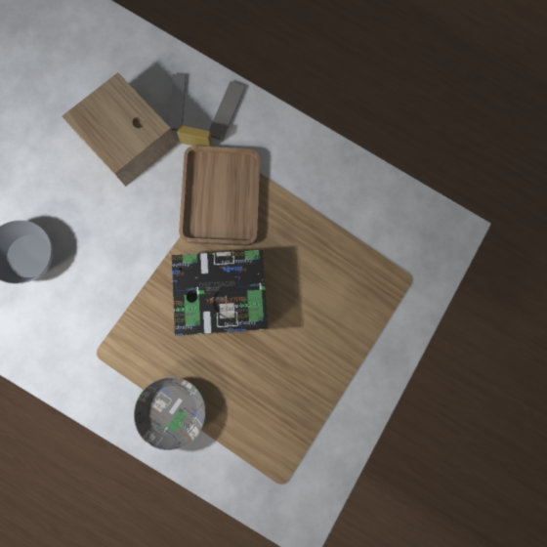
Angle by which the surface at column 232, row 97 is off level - 1°
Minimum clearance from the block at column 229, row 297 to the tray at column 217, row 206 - 0.7 inches
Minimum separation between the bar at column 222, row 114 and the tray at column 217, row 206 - 0.8 inches
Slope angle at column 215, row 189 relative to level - 0°
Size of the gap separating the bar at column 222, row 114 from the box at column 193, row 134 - 0.3 inches
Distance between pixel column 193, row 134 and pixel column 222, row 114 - 3.1 inches
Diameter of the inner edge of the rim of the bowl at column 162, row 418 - 4.3 inches
